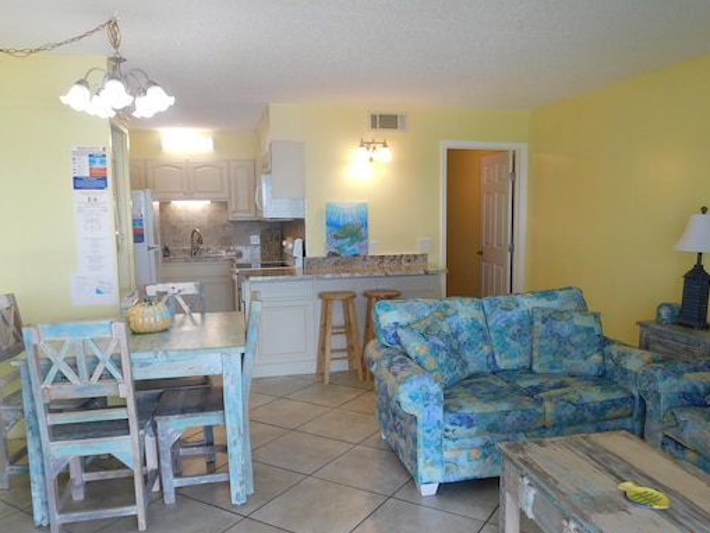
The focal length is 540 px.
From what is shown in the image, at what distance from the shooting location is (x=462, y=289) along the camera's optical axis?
7297mm

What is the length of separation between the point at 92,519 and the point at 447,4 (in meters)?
2.96

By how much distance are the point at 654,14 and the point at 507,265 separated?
10.7 ft

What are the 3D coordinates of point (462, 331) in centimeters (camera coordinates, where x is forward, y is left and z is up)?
(321, -65, -39)

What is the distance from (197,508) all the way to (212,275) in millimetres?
4340

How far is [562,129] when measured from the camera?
4.97 m

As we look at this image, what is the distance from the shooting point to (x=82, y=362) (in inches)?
90.0

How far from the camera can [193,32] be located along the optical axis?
3079mm

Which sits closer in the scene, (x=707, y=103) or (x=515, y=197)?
(x=707, y=103)

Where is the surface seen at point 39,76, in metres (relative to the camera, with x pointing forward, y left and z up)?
(3.52, 1.99, 1.20)

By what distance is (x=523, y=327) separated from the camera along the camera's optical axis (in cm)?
328

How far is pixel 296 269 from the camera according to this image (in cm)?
498

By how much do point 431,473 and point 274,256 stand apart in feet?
16.4

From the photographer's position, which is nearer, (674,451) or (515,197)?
(674,451)

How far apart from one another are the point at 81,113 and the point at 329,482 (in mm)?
2773

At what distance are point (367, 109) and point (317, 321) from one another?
207cm

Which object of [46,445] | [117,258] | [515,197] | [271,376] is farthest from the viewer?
[515,197]

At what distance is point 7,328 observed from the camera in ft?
9.92

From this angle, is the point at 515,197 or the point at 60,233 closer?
the point at 60,233

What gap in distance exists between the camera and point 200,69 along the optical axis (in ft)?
12.6

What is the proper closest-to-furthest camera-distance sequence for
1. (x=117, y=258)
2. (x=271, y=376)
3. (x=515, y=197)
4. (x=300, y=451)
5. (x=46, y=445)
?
(x=46, y=445) → (x=300, y=451) → (x=117, y=258) → (x=271, y=376) → (x=515, y=197)

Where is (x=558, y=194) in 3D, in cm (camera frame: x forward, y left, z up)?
(506, -193, 68)

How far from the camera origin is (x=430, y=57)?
141 inches
